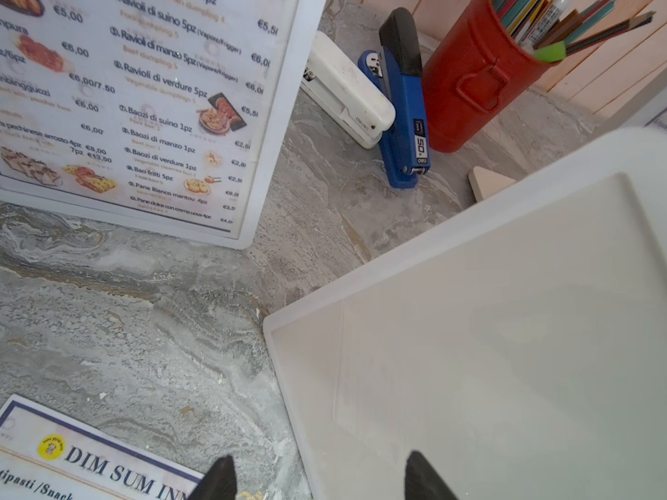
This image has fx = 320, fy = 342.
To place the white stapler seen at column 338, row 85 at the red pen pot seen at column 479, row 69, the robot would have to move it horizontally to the right in the image.
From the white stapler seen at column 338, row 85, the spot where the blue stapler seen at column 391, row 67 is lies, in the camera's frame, 2.1 inches right, 1.1 inches up and 0.8 inches forward.
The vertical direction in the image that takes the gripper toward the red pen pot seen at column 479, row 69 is up.
